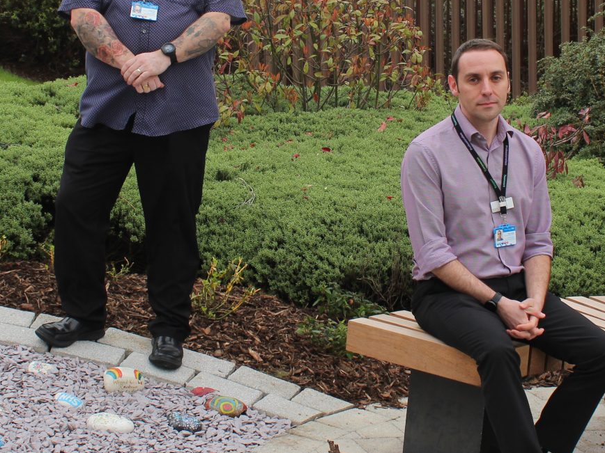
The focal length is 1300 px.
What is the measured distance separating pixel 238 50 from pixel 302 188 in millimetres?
2425

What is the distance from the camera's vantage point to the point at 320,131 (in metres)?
8.41

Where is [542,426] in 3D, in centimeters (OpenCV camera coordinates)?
(79, 66, 428)

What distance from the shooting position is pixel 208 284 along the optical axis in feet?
19.4

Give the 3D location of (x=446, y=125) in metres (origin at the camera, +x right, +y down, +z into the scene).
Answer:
(0.48, -0.34, 4.33)

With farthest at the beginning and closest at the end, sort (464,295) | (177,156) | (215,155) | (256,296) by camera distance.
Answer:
1. (215,155)
2. (256,296)
3. (177,156)
4. (464,295)

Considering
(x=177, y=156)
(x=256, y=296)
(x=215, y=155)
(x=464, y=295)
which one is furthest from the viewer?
(x=215, y=155)

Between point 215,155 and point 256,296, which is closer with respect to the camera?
point 256,296

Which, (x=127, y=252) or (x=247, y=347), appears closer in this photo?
(x=247, y=347)

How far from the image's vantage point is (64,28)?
16.4 m

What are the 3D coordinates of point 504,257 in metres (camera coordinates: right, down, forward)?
(0.67, 0.10, 4.31)

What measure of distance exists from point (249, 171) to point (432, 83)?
2.50 m

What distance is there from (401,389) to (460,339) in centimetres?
130

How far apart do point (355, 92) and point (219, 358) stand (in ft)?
13.6

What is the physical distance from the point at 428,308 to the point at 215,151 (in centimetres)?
373

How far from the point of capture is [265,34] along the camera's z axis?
29.2 ft

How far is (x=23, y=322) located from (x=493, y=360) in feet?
7.69

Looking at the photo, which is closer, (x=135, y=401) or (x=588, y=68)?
(x=135, y=401)

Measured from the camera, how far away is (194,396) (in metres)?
4.99

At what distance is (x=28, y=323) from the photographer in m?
5.54

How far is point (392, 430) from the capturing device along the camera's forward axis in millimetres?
4861

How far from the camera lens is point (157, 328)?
207 inches

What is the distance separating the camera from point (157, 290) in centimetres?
527
